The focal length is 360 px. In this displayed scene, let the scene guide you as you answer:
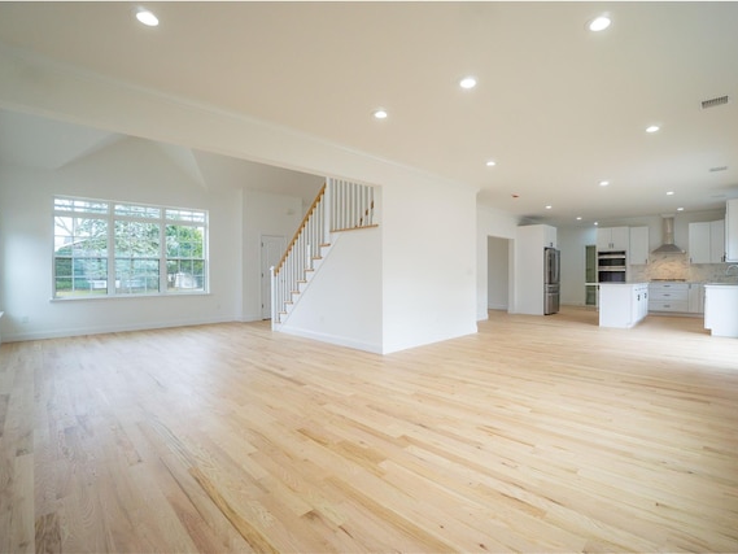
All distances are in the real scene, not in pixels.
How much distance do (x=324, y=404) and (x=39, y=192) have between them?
7.16m

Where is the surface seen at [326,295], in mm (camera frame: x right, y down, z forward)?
(-717, 309, 6163)

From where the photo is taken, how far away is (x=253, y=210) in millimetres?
9186

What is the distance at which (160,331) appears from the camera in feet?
24.9

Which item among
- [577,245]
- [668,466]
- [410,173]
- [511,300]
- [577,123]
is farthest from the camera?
[577,245]

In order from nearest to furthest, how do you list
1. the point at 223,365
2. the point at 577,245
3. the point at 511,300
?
1. the point at 223,365
2. the point at 511,300
3. the point at 577,245

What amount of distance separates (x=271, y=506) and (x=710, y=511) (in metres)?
2.17

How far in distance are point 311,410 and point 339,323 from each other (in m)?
2.83

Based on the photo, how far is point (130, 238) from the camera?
7.90m

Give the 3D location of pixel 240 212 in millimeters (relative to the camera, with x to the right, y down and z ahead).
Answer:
(-3167, -1618, 9036)

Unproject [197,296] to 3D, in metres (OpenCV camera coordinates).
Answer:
(-4.02, 0.46, 8.64)

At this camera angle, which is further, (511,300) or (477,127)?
(511,300)

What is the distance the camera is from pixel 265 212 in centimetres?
940

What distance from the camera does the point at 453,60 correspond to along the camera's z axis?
104 inches

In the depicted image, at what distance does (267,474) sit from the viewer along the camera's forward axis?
213cm

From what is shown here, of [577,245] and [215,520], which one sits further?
[577,245]

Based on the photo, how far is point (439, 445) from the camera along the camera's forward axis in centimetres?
242

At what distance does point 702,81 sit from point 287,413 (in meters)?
4.48

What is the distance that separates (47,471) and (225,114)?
3121mm

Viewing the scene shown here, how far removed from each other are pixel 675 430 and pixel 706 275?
31.5 ft

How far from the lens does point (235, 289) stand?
30.1 feet

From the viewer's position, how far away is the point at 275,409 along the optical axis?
3.15 m

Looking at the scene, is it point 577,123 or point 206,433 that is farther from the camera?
point 577,123
